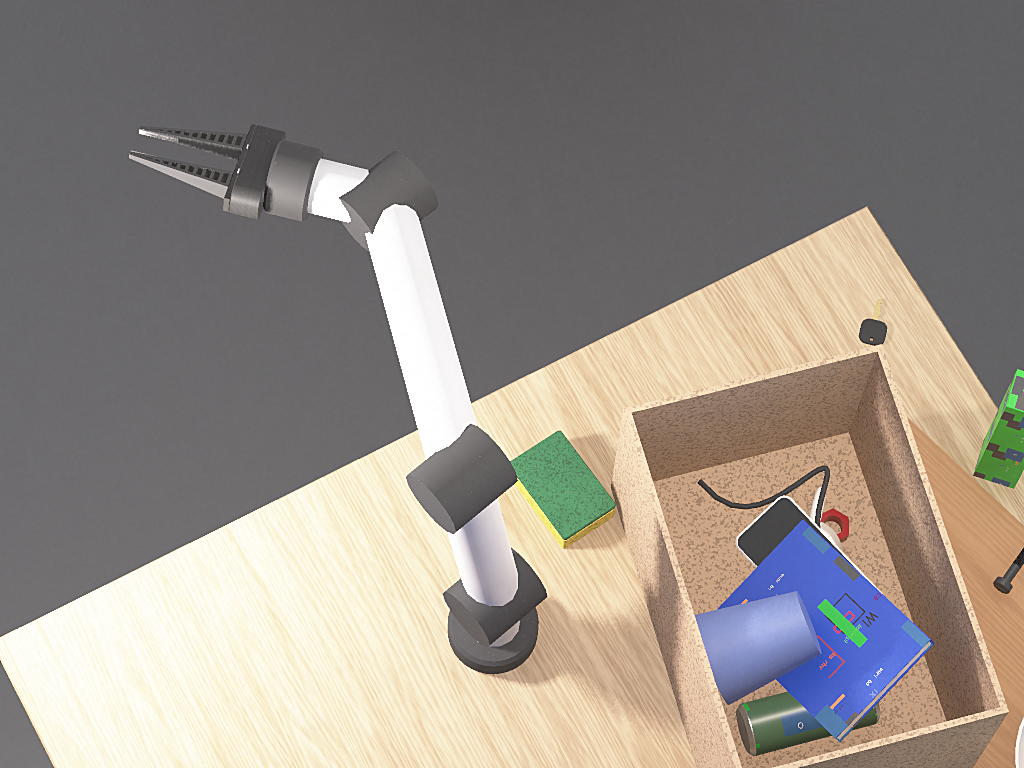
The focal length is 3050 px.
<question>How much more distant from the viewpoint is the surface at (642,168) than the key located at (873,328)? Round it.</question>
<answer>about 1.0 m</answer>
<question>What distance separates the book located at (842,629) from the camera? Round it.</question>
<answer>about 2.9 m</answer>
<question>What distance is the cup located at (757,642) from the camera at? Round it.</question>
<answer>about 2.8 m</answer>
